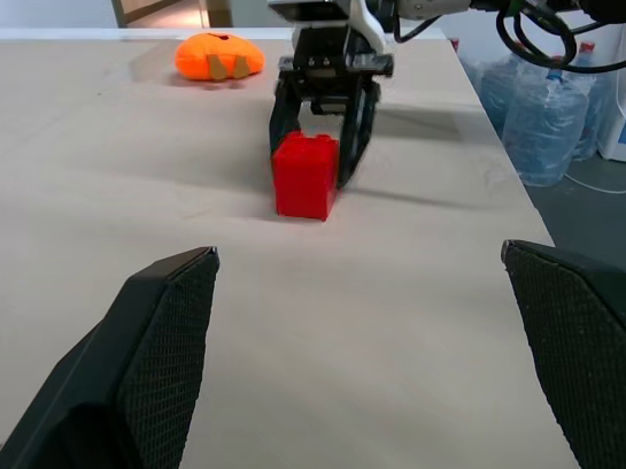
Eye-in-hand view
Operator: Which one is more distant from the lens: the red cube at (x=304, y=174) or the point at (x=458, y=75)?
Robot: point at (x=458, y=75)
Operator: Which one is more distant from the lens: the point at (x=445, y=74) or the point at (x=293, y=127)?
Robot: point at (x=445, y=74)
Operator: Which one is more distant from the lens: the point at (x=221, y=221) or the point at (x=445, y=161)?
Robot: point at (x=445, y=161)
